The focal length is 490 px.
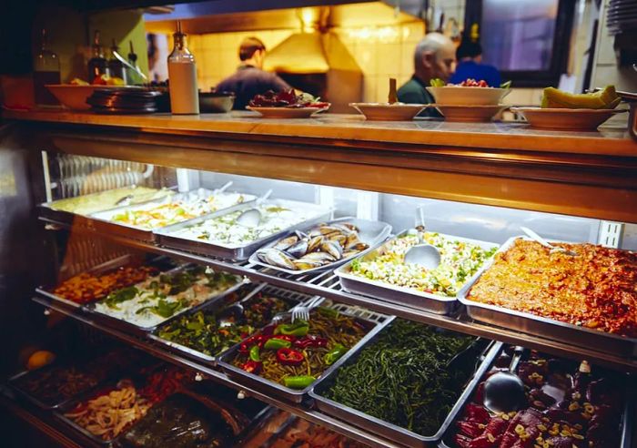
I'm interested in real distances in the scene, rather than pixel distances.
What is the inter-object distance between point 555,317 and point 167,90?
2.36m

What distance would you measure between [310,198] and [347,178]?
1285 mm

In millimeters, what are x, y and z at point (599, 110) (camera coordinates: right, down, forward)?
(868, -350, 1517)

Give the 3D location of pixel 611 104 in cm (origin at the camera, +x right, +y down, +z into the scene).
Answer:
(94, -38, 157)

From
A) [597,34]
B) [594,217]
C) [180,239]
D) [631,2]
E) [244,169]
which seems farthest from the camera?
[597,34]

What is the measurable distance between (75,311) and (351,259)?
1.83 m

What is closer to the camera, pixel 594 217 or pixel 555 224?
pixel 594 217

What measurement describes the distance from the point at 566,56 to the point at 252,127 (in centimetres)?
548

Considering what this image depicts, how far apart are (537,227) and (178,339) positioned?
1905mm

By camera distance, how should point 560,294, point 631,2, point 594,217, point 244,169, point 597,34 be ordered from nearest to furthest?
point 594,217
point 560,294
point 244,169
point 631,2
point 597,34

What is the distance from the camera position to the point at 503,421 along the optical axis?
1.89 m

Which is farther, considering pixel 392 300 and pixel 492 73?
pixel 492 73

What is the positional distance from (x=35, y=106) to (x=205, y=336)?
2.05 m

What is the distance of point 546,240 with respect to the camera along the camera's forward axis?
2229 mm

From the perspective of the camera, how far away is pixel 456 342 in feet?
7.91

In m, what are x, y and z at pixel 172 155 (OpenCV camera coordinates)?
(-0.70, -0.33, 2.36)

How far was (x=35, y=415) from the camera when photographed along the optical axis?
9.37ft

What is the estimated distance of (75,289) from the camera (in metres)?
3.24

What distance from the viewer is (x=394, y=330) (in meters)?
2.55

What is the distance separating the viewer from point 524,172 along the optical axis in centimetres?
145

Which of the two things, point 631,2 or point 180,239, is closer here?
point 180,239

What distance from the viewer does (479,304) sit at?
1.67 metres

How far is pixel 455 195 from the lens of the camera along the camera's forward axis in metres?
1.60
